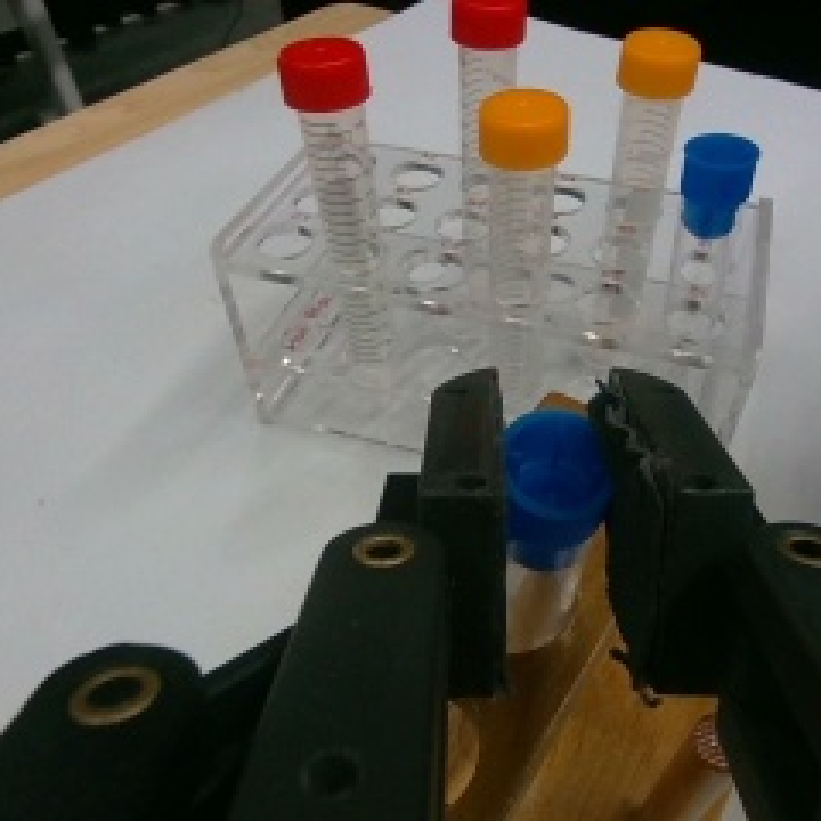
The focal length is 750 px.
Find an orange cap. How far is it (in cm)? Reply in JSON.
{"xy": [661, 56], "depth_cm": 19.1}
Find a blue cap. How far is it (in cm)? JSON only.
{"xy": [720, 155], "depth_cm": 16.2}
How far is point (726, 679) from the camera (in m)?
0.07
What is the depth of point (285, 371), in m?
0.24
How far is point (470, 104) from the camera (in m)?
0.22
